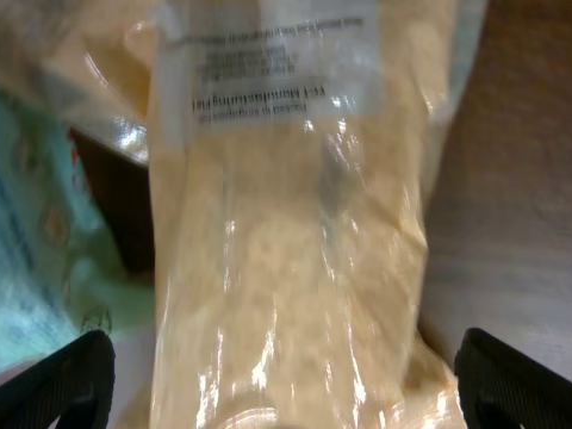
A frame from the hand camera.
Operator: how far is the teal packet at column 28, row 285 off the gripper centerline, left or right?
Robot: Left by 3.7 inches
Operator: How far in the gripper's pointing direction does the teal packet at column 28, row 285 lie beyond the fingertips?
Robot: About 1.5 inches
